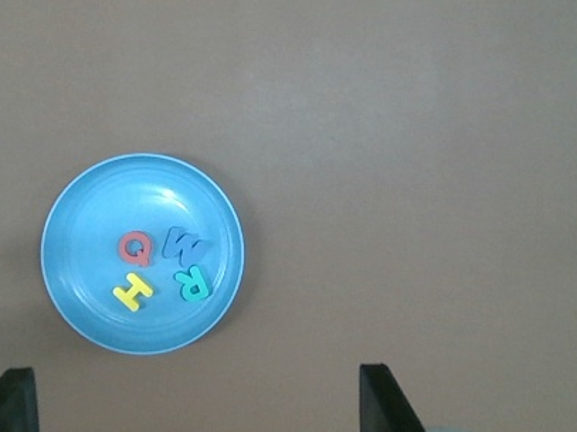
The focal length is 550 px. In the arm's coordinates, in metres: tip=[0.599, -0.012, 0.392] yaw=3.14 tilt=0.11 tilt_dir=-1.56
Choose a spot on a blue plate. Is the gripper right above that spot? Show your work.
Blue plate: at (139, 299)
Where the gripper would land: (222, 230)
Error right in the image ≈ -0.084 m
Error up in the image ≈ -0.069 m
Image right, in the arm's axes = (cos(yaw), sin(yaw)) = (cos(3.14), sin(3.14)) = (-1.000, 0.002)
Image up, in the arm's axes = (-sin(yaw), cos(yaw)) = (-0.002, -1.000)
Move = error right · image right + error up · image up = -0.084 · (-1.000, 0.002) + (-0.069) · (-0.002, -1.000) = (0.084, 0.069) m
Goal = tip + move = (0.599, -0.012) + (0.084, 0.069) = (0.683, 0.057) m
Distance to move = √(0.084² + 0.069²) = 0.109 m
Lined up (within 0.02 m)? 0.109 ≥ 0.02, so no
